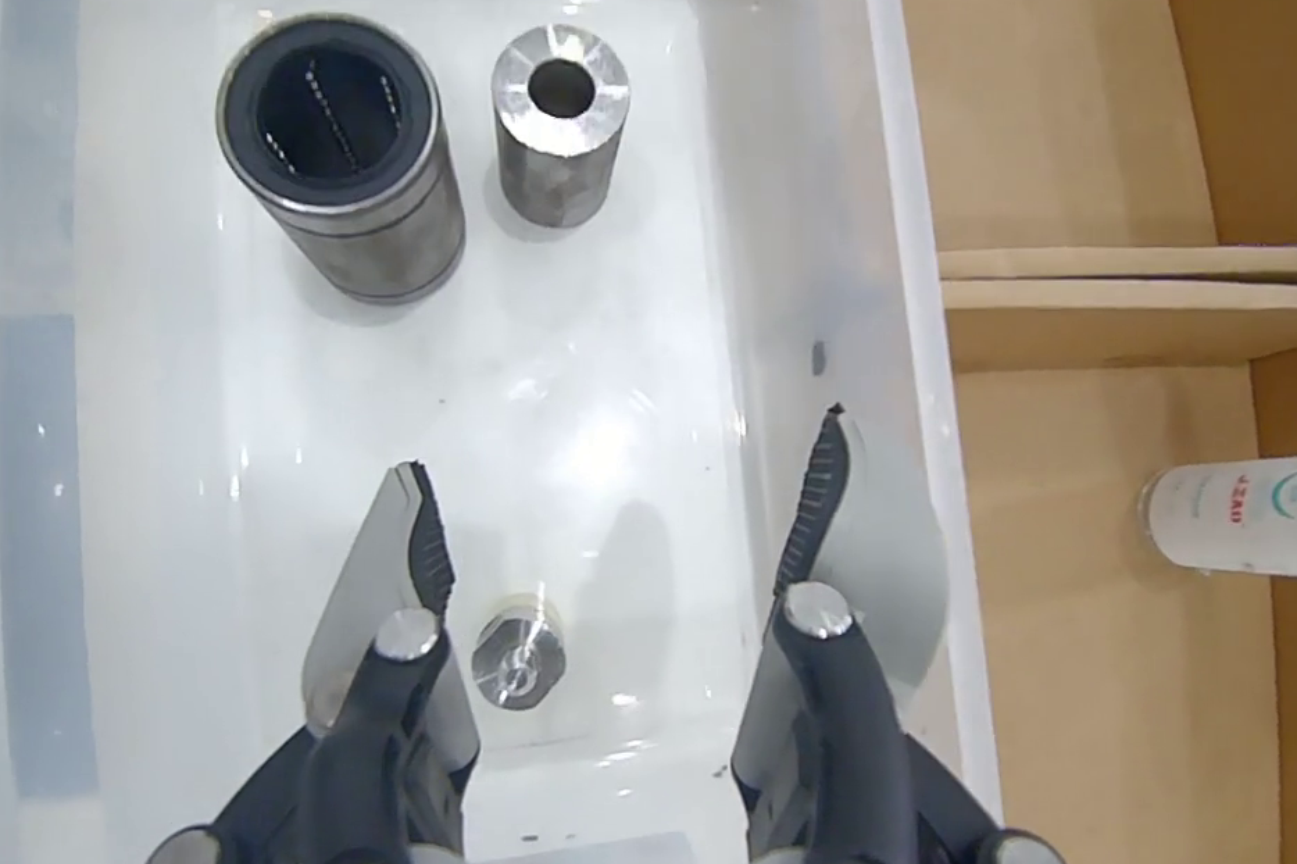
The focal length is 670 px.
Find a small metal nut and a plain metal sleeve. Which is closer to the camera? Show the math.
Small metal nut: at (521, 670), depth ≈ 21.6 cm
Plain metal sleeve: at (556, 125), depth ≈ 17.9 cm
Comparison: 17.9 < 21.6
Closer to the camera: plain metal sleeve
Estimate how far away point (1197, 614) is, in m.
0.252
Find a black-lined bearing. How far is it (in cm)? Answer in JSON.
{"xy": [342, 153], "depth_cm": 18.5}
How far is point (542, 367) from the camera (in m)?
0.226
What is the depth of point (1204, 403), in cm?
25.7
